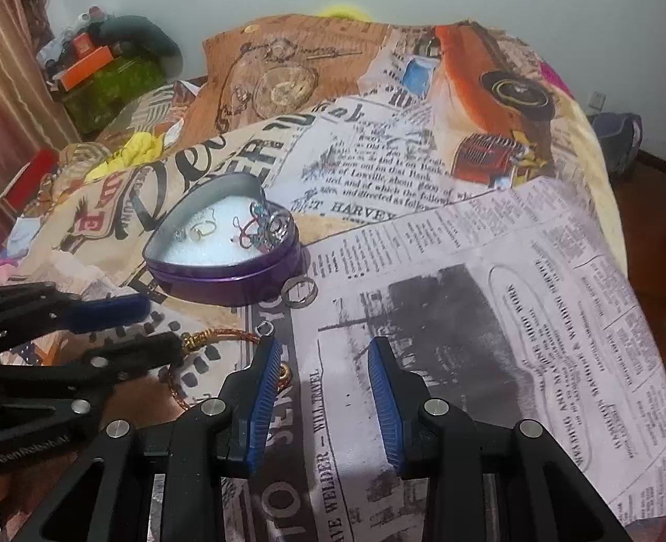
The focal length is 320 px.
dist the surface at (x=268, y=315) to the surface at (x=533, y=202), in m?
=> Just about 0.216 m.
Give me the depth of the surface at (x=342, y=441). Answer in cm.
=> That's 11.7 cm.
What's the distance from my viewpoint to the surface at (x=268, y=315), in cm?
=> The camera is 18.6 cm from the surface at (x=268, y=315).
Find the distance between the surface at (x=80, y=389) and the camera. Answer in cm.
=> I'd say 9.2 cm.
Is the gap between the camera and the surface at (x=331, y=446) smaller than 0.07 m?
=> No
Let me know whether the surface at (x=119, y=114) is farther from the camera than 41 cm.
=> Yes
